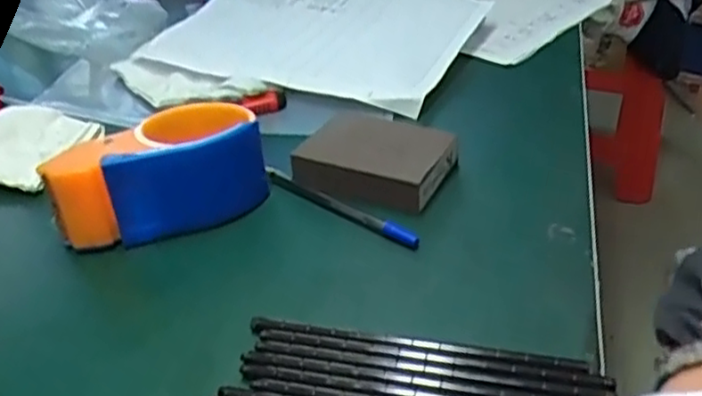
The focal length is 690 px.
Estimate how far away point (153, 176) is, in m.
0.421
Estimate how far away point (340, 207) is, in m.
0.451
